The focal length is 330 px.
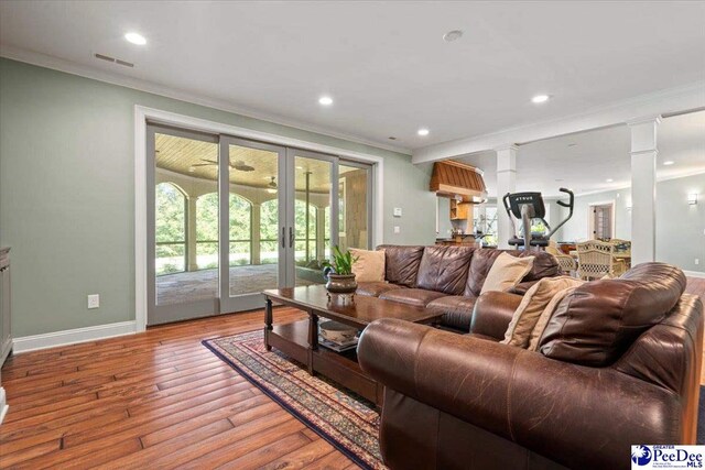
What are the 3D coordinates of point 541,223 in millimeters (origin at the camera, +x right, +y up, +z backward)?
(2350, 137, -4164)

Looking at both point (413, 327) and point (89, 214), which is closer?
point (413, 327)

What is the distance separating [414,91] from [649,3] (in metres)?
1.92

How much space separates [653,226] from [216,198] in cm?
486

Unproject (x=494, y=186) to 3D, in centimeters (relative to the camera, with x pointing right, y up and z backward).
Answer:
(431, 148, -1019)

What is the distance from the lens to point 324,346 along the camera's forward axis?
2.43 meters

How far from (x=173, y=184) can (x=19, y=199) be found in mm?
1258

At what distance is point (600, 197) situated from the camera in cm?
1131

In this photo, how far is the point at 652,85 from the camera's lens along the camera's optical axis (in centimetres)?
336

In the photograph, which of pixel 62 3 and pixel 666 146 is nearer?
pixel 62 3

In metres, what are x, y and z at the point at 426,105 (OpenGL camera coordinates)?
(0.89, 1.56, -4.00)

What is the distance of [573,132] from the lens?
4.25 meters

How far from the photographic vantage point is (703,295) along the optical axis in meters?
5.32

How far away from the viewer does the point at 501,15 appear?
233 cm

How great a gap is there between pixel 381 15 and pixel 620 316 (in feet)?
7.61

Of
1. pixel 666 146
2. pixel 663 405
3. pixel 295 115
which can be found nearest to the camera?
pixel 663 405

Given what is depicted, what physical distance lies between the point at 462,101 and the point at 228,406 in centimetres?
377

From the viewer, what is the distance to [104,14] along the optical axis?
2314 millimetres

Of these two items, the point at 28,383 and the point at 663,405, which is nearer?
the point at 663,405

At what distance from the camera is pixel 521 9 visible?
7.38ft

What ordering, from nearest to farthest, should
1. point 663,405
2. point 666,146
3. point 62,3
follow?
point 663,405 < point 62,3 < point 666,146

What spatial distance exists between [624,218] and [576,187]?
1.68 meters

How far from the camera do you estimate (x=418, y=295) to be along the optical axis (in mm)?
3133
